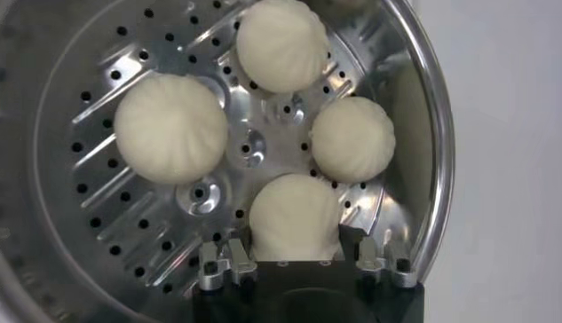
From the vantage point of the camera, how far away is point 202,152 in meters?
0.191

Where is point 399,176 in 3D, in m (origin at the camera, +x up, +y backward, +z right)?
(-0.013, -0.255, 0.103)

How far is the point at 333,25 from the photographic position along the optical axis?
0.263m

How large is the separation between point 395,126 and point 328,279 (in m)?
0.161

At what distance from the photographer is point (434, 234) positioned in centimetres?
21.7

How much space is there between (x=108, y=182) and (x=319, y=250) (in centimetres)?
16.2

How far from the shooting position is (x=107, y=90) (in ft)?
0.684

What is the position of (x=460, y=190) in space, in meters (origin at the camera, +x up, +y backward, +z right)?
(-0.041, -0.414, 0.258)

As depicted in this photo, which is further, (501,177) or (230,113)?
(501,177)

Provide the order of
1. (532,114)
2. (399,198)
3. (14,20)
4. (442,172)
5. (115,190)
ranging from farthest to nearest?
1. (532,114)
2. (399,198)
3. (442,172)
4. (115,190)
5. (14,20)

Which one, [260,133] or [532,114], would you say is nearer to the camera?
[260,133]

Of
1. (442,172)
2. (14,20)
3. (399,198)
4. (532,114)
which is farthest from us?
(532,114)

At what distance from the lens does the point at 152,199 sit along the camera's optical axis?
0.699 ft

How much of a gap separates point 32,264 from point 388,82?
28.1cm

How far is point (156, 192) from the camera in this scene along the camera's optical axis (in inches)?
8.45

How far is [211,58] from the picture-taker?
0.238 m

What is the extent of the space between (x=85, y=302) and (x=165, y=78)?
14.7 cm

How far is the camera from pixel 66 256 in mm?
180

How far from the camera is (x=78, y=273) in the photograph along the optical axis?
0.182m

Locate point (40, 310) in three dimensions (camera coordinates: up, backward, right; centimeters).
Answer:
(-7.1, -13.8, -11.5)

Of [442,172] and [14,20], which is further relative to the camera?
[442,172]

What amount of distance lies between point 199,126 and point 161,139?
0.97 inches

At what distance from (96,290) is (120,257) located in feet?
0.079
